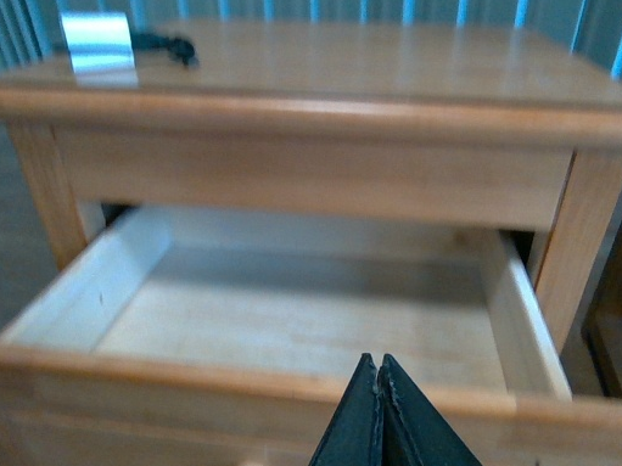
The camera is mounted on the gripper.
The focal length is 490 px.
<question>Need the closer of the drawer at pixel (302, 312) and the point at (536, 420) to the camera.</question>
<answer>Going with the point at (536, 420).</answer>
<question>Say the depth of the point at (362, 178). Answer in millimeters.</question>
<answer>I'd estimate 345 millimeters.</answer>
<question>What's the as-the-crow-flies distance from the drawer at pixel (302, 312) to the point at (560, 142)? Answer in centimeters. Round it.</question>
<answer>I'd say 25 centimeters.</answer>
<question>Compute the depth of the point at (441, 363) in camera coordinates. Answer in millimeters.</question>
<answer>The point at (441, 363) sits about 380 millimeters away.</answer>
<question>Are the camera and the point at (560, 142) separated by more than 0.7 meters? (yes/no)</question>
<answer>no</answer>
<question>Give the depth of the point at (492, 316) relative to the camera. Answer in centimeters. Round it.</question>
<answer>Maybe 42 centimeters.</answer>
